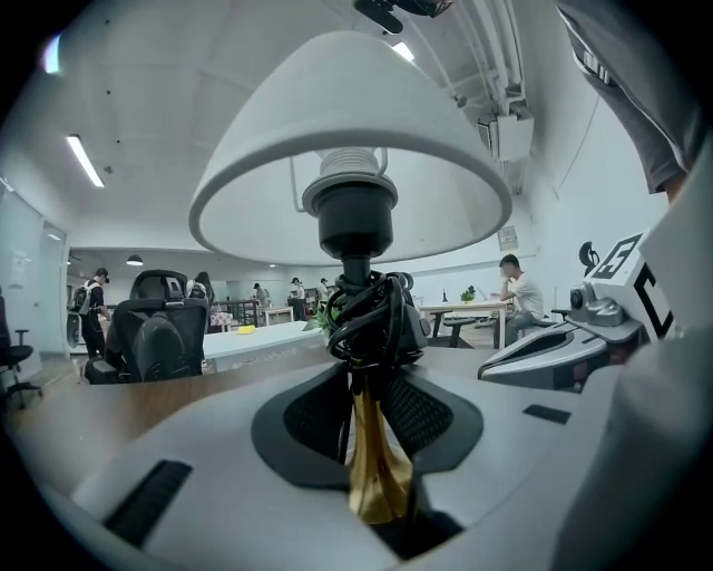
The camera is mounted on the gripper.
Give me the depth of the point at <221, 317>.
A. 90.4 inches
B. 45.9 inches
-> A
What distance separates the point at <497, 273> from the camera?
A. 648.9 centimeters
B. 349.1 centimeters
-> B
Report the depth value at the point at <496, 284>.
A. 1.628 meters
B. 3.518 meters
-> B
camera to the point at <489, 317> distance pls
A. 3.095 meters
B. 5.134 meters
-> A
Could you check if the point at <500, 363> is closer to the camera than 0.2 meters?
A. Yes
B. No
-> A
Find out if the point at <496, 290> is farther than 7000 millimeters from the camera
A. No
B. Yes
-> A
